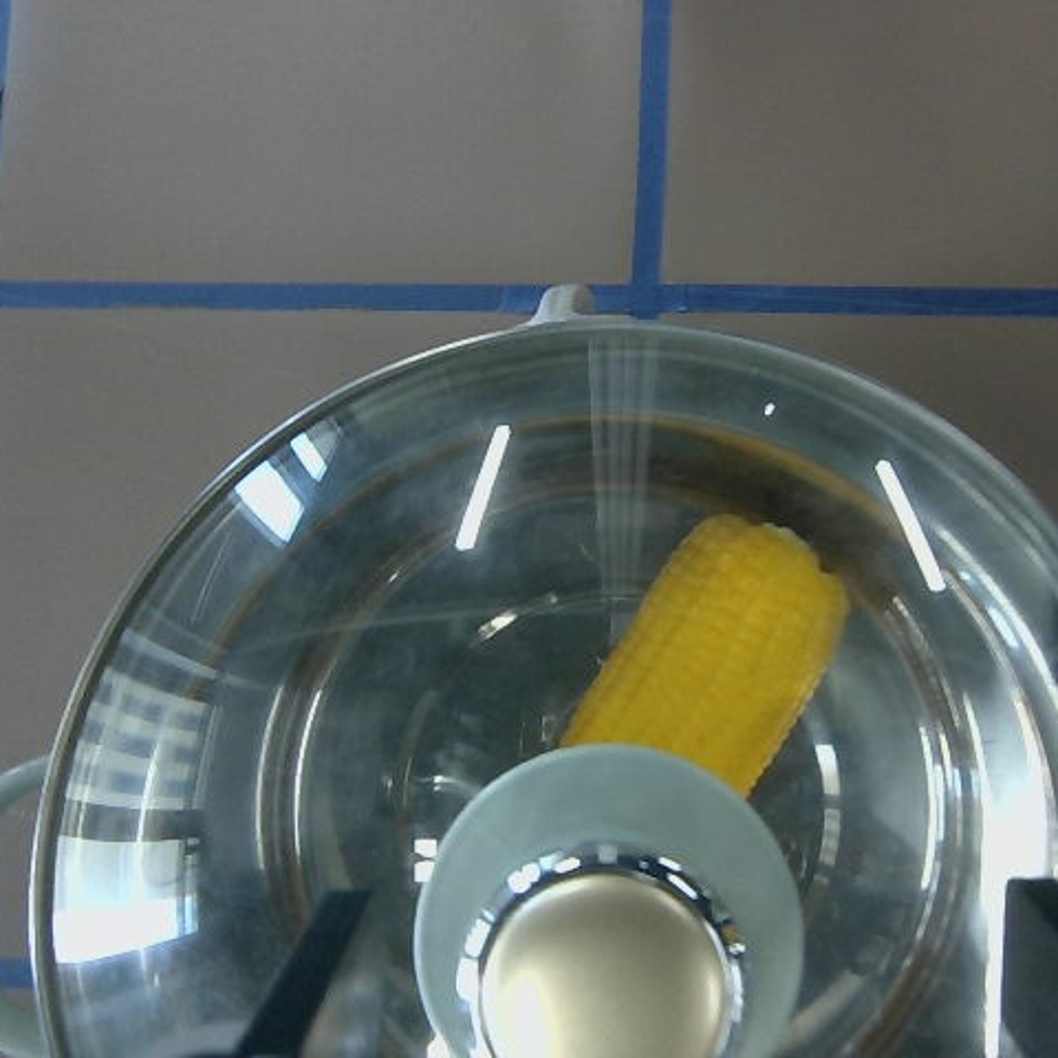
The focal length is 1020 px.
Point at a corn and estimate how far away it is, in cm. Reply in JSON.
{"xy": [713, 677], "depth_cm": 25.4}
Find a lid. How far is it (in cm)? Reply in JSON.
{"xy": [378, 618], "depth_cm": 28.5}
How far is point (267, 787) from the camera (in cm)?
26.8
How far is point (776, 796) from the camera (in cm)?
29.3
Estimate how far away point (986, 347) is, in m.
0.351
